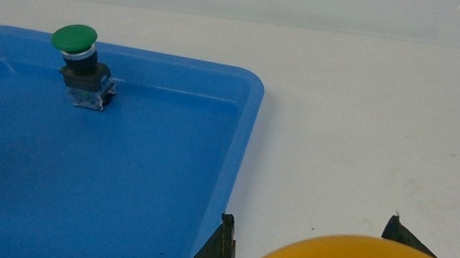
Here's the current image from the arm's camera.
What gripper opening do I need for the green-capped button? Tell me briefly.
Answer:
Best guess: 1.5in.
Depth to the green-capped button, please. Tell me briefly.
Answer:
13.4in, roughly.
